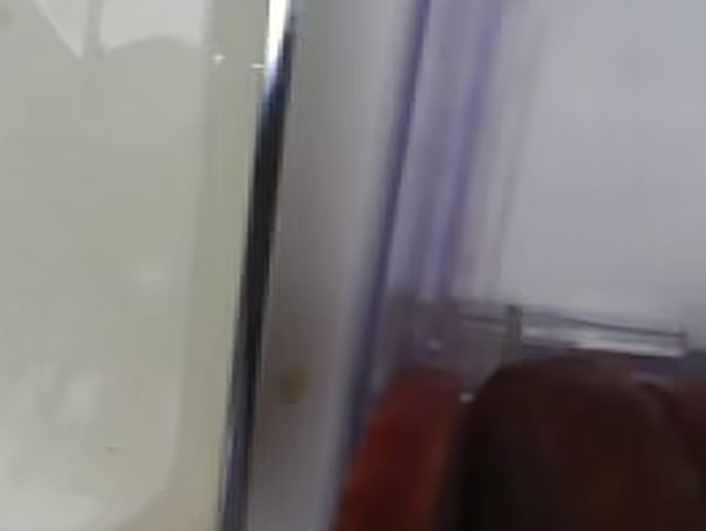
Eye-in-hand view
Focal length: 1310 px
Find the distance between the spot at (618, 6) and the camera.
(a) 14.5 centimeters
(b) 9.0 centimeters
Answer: (a) 14.5 centimeters
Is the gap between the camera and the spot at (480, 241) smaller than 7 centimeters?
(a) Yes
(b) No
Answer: (b) No
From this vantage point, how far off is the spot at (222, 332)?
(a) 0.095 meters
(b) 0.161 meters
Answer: (b) 0.161 meters
